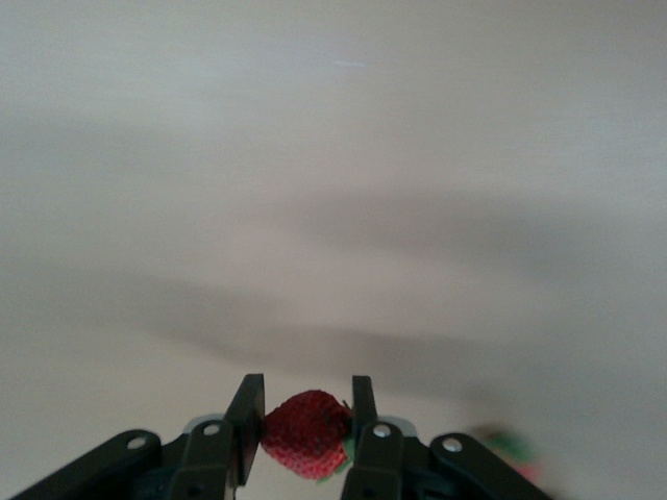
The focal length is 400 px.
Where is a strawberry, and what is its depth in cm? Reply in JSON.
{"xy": [306, 431], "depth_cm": 14.2}
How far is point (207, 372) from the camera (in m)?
0.243
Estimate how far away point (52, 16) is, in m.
0.198
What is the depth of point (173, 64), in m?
0.200
